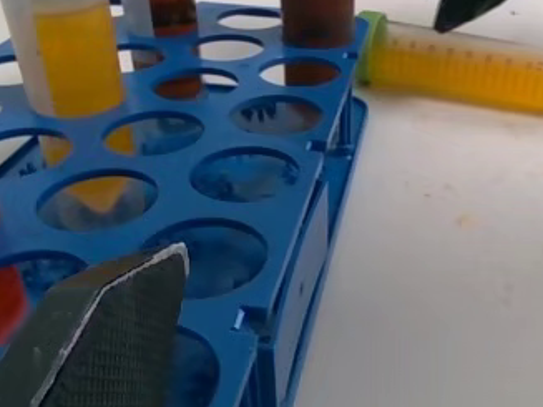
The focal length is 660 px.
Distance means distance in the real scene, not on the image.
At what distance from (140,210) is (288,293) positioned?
0.055 metres

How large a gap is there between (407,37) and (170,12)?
0.389 feet

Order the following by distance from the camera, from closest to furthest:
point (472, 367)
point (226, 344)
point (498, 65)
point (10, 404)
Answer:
point (10, 404) < point (226, 344) < point (472, 367) < point (498, 65)

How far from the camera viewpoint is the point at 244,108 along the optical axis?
21.3 cm

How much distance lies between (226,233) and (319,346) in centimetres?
4.6

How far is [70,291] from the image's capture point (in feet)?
0.251

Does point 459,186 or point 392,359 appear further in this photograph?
point 459,186

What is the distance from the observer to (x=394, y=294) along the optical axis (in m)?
0.198

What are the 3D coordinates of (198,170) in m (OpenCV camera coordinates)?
(-0.019, -0.009, 0.180)

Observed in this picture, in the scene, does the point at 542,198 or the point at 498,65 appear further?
the point at 498,65

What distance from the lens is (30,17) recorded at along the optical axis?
0.621ft

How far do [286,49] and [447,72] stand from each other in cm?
9.6

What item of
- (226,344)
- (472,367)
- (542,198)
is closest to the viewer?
(226,344)

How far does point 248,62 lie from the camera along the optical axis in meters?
0.241

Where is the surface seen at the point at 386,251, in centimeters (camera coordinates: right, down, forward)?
(3.8, 1.6, 21.6)

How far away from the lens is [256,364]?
0.444 ft

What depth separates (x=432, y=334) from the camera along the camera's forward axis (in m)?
0.182

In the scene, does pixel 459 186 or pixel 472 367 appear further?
pixel 459 186

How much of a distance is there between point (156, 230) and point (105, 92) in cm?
7.1

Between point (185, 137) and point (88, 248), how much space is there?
6.3 cm

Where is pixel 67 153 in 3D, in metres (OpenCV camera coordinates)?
(-0.059, -0.014, 0.200)

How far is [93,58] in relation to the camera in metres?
0.201

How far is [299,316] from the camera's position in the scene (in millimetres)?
168
